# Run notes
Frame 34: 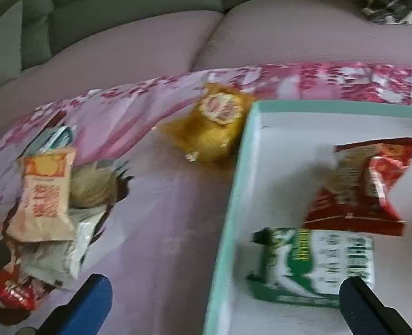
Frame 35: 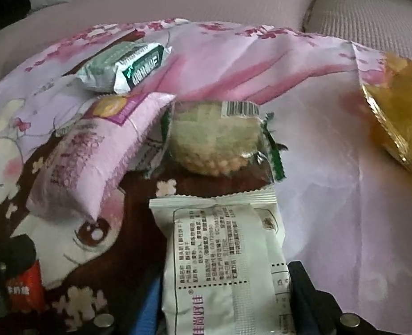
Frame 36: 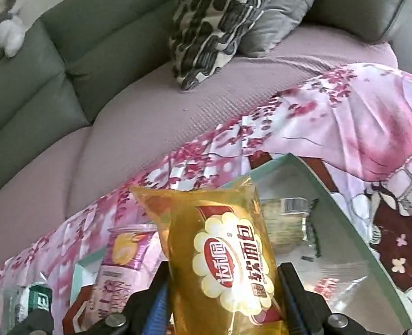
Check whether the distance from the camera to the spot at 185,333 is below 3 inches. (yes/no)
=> no
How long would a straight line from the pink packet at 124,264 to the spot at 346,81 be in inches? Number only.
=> 15.3
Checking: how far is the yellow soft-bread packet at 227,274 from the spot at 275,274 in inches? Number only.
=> 0.9
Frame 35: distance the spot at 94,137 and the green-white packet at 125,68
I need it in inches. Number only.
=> 3.2
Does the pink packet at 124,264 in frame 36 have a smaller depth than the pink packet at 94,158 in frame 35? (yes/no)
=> no
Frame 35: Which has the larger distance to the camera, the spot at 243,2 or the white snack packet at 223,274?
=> spot at 243,2
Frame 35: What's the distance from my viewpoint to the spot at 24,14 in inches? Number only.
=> 31.8
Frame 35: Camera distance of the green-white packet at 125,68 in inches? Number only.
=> 7.7
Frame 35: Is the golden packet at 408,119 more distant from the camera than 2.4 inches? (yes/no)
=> yes
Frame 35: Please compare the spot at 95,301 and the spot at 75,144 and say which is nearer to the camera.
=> spot at 95,301
